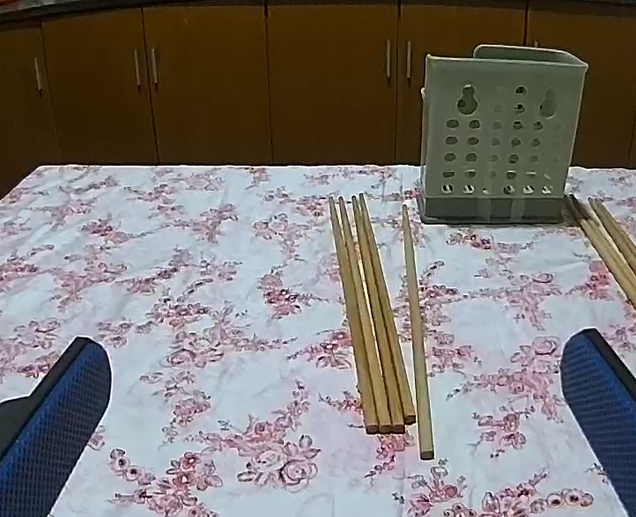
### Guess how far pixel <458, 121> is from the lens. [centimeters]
About 40.8 centimeters.

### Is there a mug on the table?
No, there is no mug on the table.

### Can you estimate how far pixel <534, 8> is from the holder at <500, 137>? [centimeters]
Roughly 121.5 centimeters in a straight line.

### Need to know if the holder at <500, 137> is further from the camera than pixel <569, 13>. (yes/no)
no

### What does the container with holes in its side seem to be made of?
Plastic

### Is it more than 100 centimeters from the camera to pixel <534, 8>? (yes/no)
yes

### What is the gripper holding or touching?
Nothing

